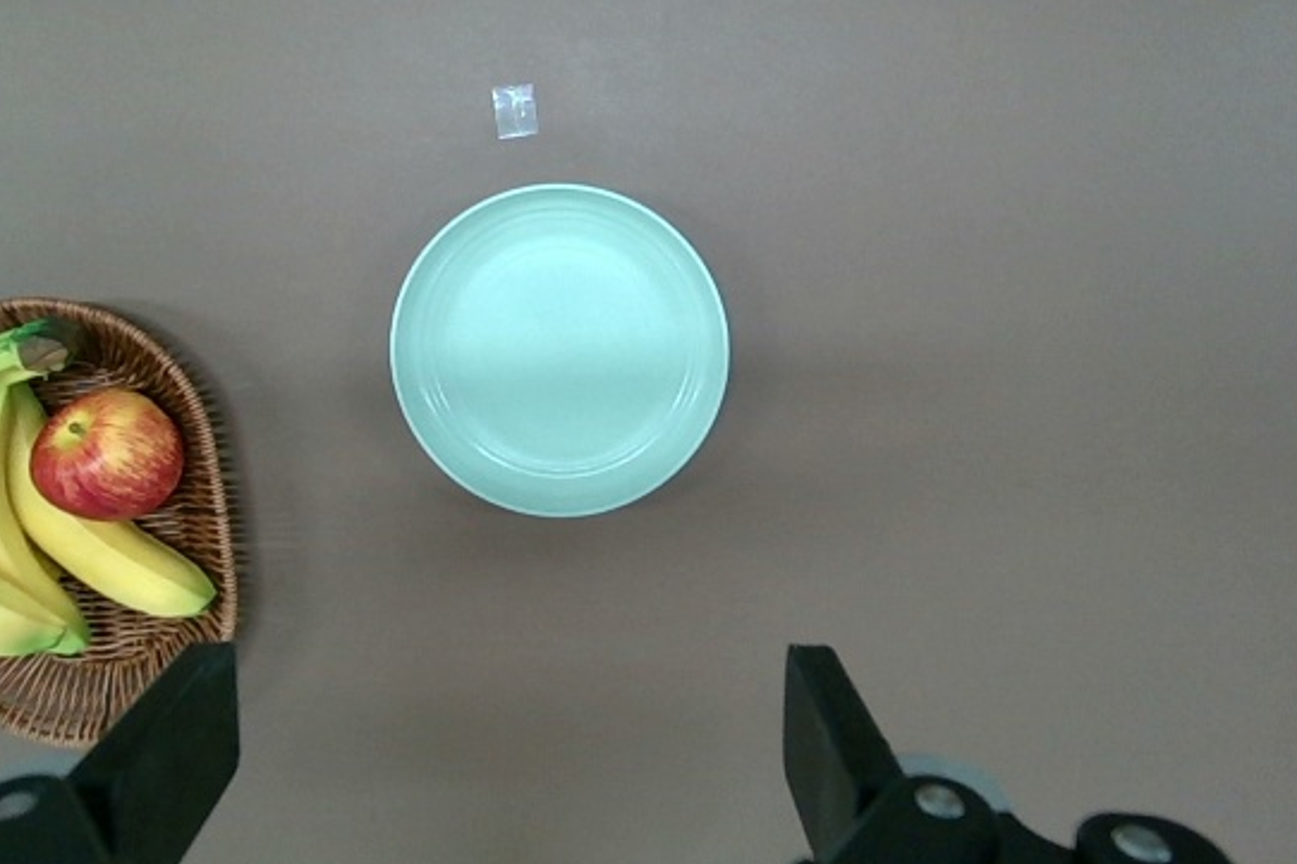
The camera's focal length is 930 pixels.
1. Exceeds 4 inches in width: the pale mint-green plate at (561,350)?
Yes.
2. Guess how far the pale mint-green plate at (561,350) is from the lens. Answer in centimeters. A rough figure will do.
That's 56 centimeters.
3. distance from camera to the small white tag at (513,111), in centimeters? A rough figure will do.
Close to 55 centimeters.
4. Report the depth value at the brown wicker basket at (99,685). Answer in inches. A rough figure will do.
About 23 inches.
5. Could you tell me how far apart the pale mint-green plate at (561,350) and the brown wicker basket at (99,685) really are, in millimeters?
Roughly 364 millimeters in a straight line.
